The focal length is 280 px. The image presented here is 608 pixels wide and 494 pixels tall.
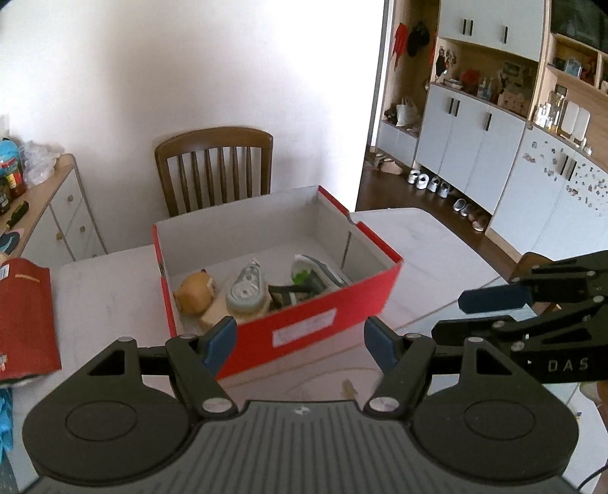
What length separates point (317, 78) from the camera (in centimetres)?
98.7

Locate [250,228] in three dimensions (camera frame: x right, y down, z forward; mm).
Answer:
(-80, -39, 454)

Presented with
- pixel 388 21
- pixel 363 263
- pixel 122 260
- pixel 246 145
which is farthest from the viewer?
pixel 388 21

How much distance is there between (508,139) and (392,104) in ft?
4.897

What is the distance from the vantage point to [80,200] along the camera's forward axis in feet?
2.723

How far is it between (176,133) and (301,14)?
2.167 ft

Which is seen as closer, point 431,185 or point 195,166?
point 195,166

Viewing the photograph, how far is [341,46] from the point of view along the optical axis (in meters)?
0.918

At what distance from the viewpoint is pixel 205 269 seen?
0.413m

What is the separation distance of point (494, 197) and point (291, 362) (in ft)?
7.002

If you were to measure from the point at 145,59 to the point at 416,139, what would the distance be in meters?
2.374

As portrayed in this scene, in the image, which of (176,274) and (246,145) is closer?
(176,274)

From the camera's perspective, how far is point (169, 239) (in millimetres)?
389

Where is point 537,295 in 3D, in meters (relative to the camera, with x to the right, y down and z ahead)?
(0.166, 0.030, 0.146)

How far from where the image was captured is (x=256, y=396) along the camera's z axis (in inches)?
11.85

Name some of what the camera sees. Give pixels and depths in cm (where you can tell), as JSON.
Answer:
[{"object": "red bag", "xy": [23, 315]}, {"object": "grey-green pouch", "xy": [315, 276], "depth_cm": 39.1}, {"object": "dark packet", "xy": [285, 295], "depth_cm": 37.0}, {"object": "tan plush toy", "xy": [196, 293], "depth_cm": 35.2}, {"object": "grey correction-tape dispenser", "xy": [245, 291], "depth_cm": 36.9}, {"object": "wooden chair", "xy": [216, 139], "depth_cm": 97.5}]

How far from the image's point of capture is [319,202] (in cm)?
48.0

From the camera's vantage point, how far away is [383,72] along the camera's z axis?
241.3 centimetres
